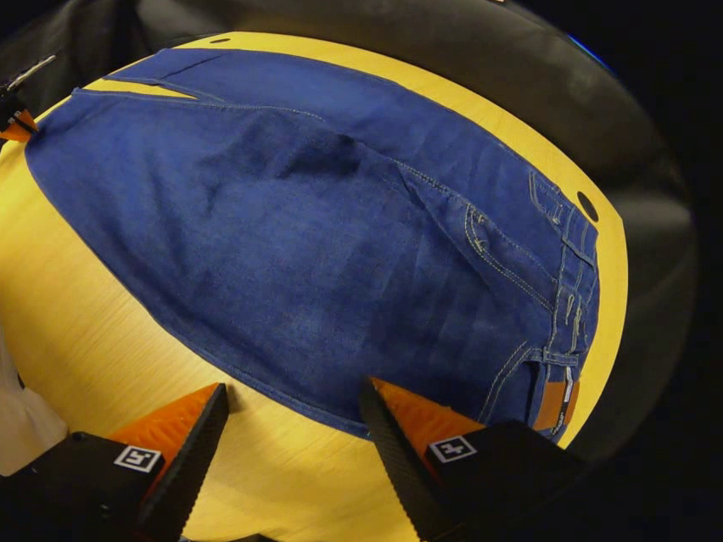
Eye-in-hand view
<question>What distance separates the spot at (200, 106) from the camera?</question>
<answer>19.7 centimeters</answer>
<question>Distance from camera to the spot at (291, 287): does it exceed 8.4 centimeters?</question>
<answer>yep</answer>
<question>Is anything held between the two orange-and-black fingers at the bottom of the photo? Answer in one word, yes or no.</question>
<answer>No</answer>
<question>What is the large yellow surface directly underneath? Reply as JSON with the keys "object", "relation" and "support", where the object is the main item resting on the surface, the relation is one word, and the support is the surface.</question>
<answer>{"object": "blue denim garment", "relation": "on", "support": "yellow table"}</answer>
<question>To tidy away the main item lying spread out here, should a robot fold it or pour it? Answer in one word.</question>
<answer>Fold</answer>
<question>Where along the depth axis is the yellow wooden table near (86, 358), counting from the camera?</question>
<answer>11.3 centimeters</answer>
<question>Relative to the spot at (172, 437), how far back does the spot at (77, 330) sit?</question>
<answer>4.9 centimeters</answer>
